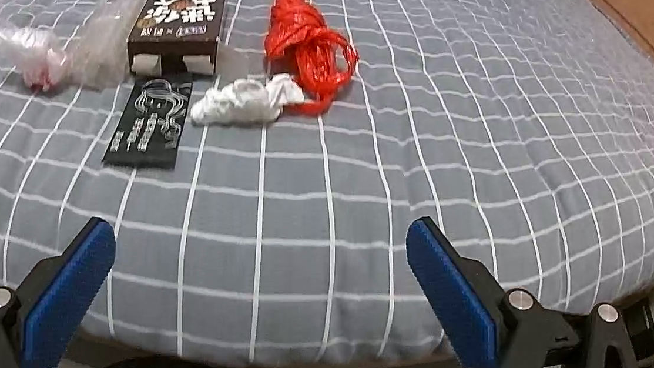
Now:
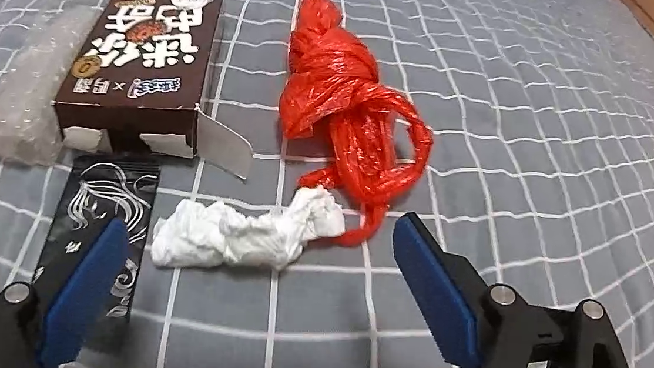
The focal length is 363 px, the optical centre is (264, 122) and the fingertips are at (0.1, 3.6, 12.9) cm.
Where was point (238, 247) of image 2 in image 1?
[243, 98]
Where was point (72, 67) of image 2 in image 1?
[136, 24]
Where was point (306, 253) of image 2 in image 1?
[283, 116]
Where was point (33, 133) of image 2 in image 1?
[110, 60]
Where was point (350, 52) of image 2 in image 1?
[306, 11]
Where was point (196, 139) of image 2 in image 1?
[216, 59]
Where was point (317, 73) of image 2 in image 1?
[286, 23]
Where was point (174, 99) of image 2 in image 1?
[204, 36]
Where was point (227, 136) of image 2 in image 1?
[234, 56]
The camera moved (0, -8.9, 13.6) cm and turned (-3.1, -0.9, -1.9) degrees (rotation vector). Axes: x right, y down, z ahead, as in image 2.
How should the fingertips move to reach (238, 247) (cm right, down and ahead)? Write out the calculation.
Same point in image 1: (243, 98)
Lens distortion: small
With the camera's turn undone = (243, 98) rotated by (3.1, 0.9, 1.9) degrees = (250, 78)
Disparity in y = 78 - 247 = -169 px
Pixels from centre = 78 - 122 = -44 px
Depth = (focal length * move down - pixels from centre * move ahead) / disparity = (363 * (-8.9) - (-44) * 13.6) / (-169) = (-3230.7 - (-598.4)) / (-169) = -2632.3 / (-169) = 15.6 cm
Right of the camera: about -1.1 cm
Down from the camera: about 5.6 cm
From the fingertips = (right, down, depth) - fingertips = (-1.1, 5.6, 15.6) - (0.1, 3.6, 12.9) = (-1.2, 2.0, 2.7) cm
Between the fingers? no
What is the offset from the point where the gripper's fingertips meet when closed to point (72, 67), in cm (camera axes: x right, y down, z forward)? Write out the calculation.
Same point in image 1: (136, 24)
Lens distortion: too large to triangulate
Depth: about 20.5 cm
Right of the camera: about -12.1 cm
Down from the camera: about -3.5 cm
From the fingertips = (right, down, depth) - fingertips = (-12.1, -3.5, 20.5) - (0.1, 3.6, 12.9) = (-12.2, -7.1, 7.6) cm
Between the fingers? no
